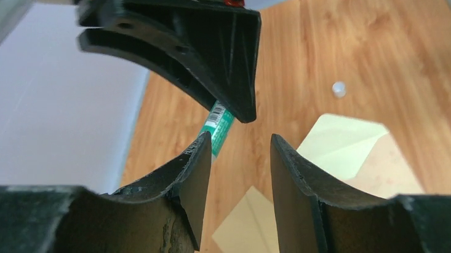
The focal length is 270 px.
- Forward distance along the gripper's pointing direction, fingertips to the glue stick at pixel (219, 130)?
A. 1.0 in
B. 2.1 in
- A. 1.0 in
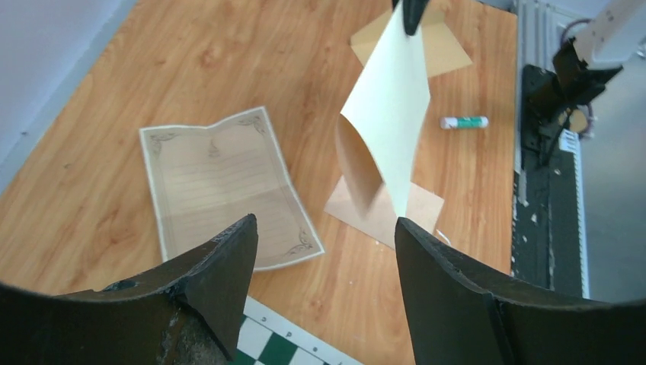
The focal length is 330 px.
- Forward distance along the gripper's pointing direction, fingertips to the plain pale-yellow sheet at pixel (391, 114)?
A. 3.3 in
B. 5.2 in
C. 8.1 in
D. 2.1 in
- A. 3.3 in
